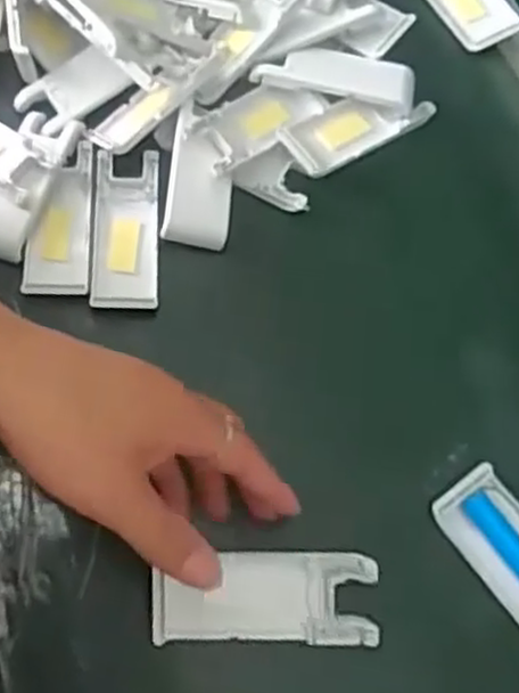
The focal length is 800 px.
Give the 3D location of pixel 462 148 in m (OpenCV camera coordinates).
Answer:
(0.127, -0.127, 0.521)

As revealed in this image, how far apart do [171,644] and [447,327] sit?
0.220 meters

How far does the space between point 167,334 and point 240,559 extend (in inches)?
4.99

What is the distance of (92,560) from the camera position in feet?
1.369

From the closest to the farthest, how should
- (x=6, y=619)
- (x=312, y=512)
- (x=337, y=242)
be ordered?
(x=6, y=619)
(x=312, y=512)
(x=337, y=242)

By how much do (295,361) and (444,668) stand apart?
15.7 centimetres

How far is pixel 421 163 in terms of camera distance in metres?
0.518

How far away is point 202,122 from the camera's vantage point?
0.486 meters

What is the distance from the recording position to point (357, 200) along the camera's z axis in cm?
51.0

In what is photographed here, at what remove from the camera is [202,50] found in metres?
0.503

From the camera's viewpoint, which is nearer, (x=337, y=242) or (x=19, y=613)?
(x=19, y=613)

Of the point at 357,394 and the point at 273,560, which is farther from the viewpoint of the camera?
the point at 357,394

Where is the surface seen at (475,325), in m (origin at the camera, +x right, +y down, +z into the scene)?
(0.117, -0.016, 0.481)

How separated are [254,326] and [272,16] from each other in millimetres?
213

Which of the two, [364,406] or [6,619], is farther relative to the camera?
[364,406]

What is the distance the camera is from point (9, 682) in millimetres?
405

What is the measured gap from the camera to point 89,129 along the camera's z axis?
0.497 m

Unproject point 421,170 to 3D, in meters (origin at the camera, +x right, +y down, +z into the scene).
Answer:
(0.101, -0.112, 0.516)

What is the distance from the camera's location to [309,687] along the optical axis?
423 millimetres

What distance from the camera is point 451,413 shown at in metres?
0.472

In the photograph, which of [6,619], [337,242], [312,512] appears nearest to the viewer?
[6,619]

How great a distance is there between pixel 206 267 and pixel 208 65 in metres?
0.131

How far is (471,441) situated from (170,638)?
186mm
